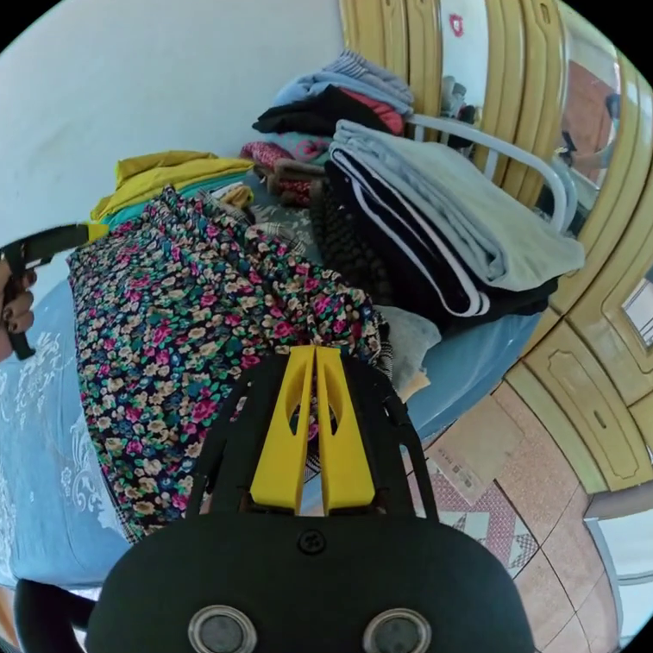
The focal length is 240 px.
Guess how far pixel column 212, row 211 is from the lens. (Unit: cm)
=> Around 29.1 cm.
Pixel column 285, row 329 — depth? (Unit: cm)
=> That's 25.3 cm.
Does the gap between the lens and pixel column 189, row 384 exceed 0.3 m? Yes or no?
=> no
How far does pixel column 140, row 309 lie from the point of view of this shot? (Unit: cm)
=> 22.7 cm from the camera.
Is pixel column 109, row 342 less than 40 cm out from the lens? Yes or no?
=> yes
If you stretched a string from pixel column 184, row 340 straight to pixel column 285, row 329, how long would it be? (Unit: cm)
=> 10.3 cm or so.
